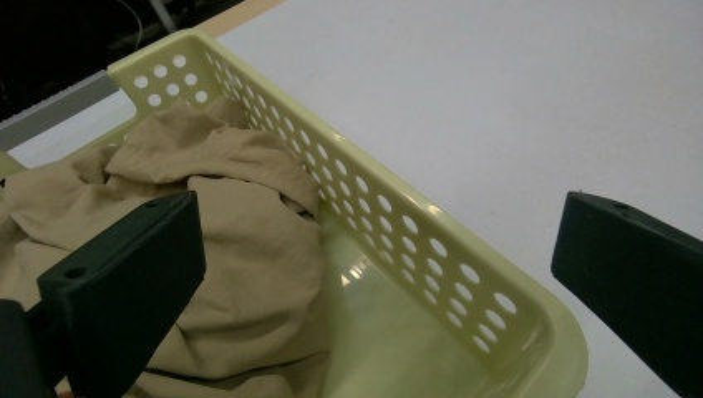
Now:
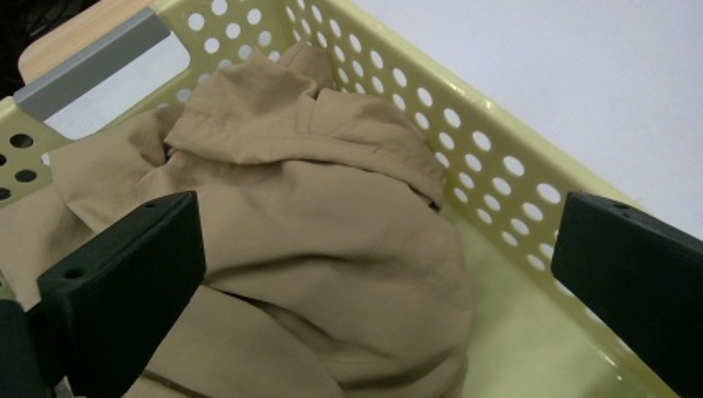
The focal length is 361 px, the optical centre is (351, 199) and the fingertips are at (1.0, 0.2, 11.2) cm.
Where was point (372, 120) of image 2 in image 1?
[260, 147]
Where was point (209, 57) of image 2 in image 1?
[153, 108]
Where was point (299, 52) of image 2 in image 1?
[219, 103]
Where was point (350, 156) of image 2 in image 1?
[236, 171]
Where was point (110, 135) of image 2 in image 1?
[60, 163]
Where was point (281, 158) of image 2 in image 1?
[185, 175]
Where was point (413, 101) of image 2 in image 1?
[301, 143]
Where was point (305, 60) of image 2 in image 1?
[222, 108]
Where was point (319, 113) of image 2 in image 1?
[219, 142]
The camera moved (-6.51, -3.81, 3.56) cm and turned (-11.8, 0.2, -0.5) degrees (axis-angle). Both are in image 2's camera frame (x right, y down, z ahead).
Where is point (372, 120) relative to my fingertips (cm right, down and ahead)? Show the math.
In image 1: (260, 147)
Lens distortion: small
Without the rotation = (260, 147) rotated by (11.8, -0.2, 0.5) degrees = (255, 67)
Shift in x = 255 - 372 = -117 px
Pixels from centre = 255 - 351 = -96 px
Depth = (focal length * move right - pixels from centre * move ahead) / shift = (361 * (-6.51) - (-96) * 3.56) / (-117) = (-2350.11 - (-341.76)) / (-117) = -2008.35 / (-117) = 17.2 cm
Right of the camera = (x - centre x) * depth / focal length = (372 - 351) * 17.2 / 361 = 1.0 cm
Down from the camera = (y - centre y) * depth / focal length = (120 - 199) * 17.2 / 361 = -3.8 cm
Offset = (right, down, depth) - fingertips = (1.0, -3.8, 17.2) - (1.0, 0.2, 11.2) = (0.0, -4.0, 6.0) cm
Between the fingers? no
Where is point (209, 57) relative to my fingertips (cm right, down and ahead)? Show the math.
In image 1: (153, 108)
Lens distortion: small
Without the rotation = (153, 108) rotated by (11.8, -0.2, 0.5) degrees = (137, 21)
Shift in x = 137 - 209 = -72 px
Pixels from centre = 137 - 351 = -214 px
Depth = (focal length * move right - pixels from centre * move ahead) / shift = (361 * (-6.51) - (-214) * 3.56) / (-72) = (-2350.11 - (-761.84)) / (-72) = -1588.27 / (-72) = 22.1 cm
Right of the camera ≈ -8.8 cm
Down from the camera ≈ -8.8 cm
Offset = (right, down, depth) - fingertips = (-8.8, -8.8, 22.1) - (1.0, 0.2, 11.2) = (-9.8, -9.0, 10.9) cm
Between the fingers? no
